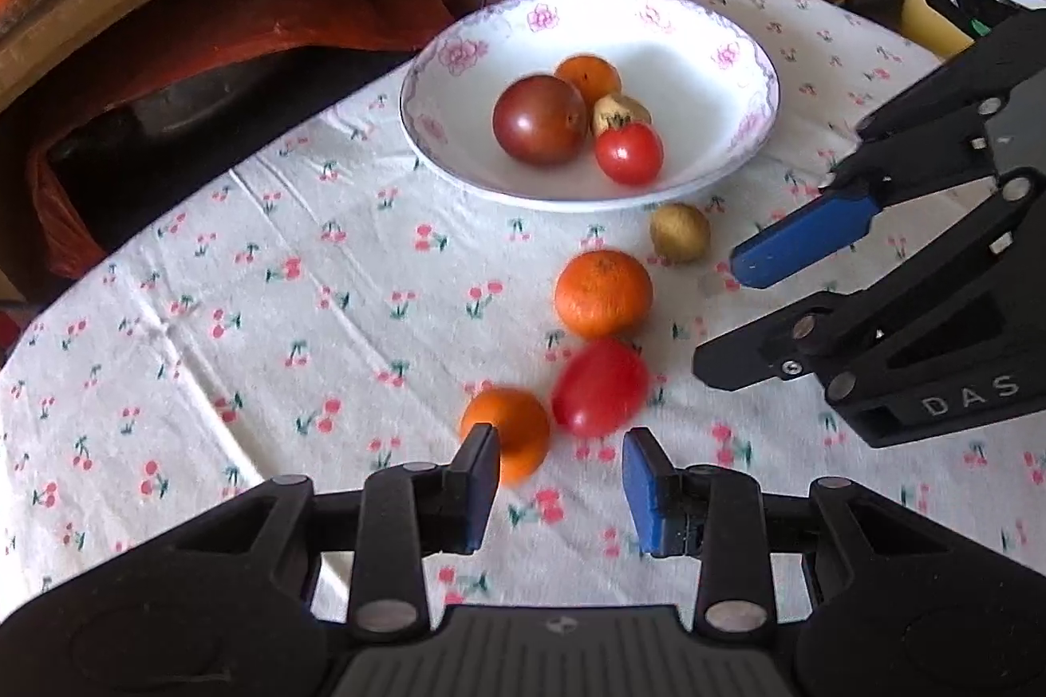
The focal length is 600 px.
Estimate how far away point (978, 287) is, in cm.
9.3
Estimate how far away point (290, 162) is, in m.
0.28
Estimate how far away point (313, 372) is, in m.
0.21
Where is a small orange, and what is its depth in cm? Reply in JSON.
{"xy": [589, 73], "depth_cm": 26.8}
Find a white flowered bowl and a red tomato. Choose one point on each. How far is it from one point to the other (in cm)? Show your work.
White flowered bowl: at (704, 80), depth: about 29.3 cm
Red tomato: at (597, 394), depth: about 18.2 cm
Gap in the image plane: about 15.9 cm
Depth gap = 29.3 - 18.2 = 11.1 cm
Straight-line distance = sqrt(gap in the image plane^2 + depth gap^2) = sqrt(15.9^2 + 11.1^2) = 19.4 cm
